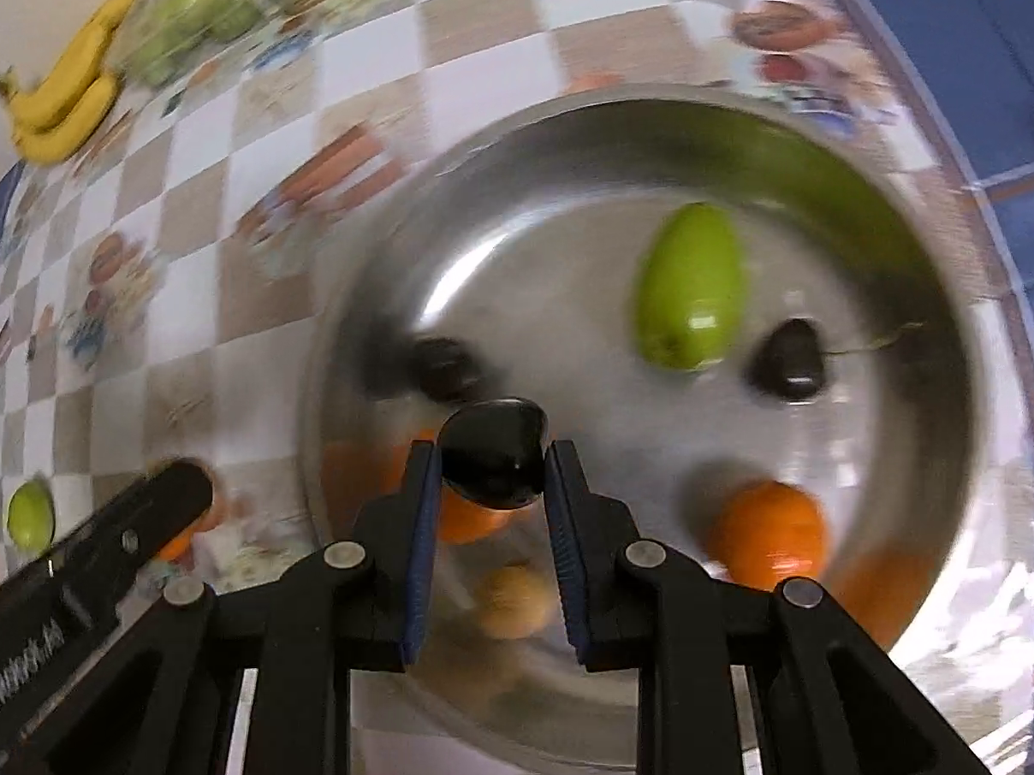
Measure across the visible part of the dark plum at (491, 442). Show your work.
Physical size ≈ 2.7 cm
Edges: (489, 509), (493, 399)
Size in pixels = √((493 - 489)² + (509 - 399)²) = 110 px
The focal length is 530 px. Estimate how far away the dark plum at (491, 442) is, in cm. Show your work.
Depth = focal length · physical size / size in pixels = 530 · 2.7 / 110 = 13.0 cm
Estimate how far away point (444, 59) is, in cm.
25.1
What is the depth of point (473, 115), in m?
0.23
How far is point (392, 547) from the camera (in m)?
0.08
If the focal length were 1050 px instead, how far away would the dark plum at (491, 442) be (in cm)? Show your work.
Depth = focal length · physical size / size in pixels = 1050 · 2.7 / 110 = 25.8 cm
